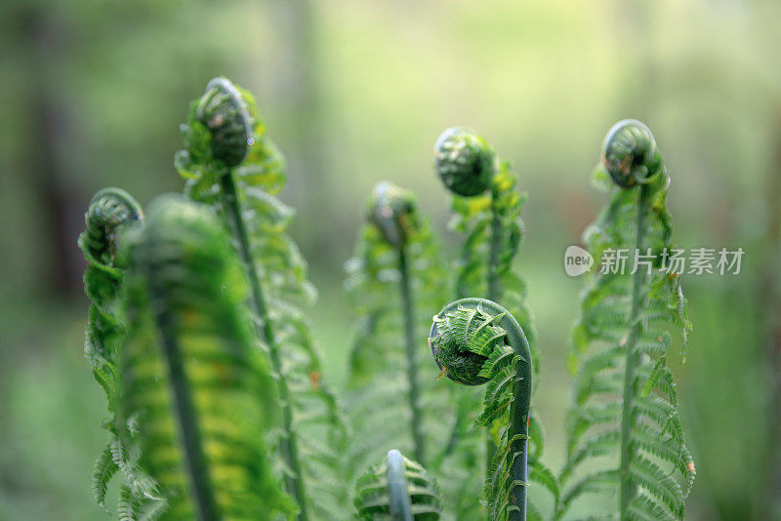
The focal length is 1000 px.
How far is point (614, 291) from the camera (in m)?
0.76
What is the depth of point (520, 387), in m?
0.62
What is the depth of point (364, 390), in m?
0.87
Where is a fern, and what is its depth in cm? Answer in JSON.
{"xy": [490, 250], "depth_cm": 77.3}
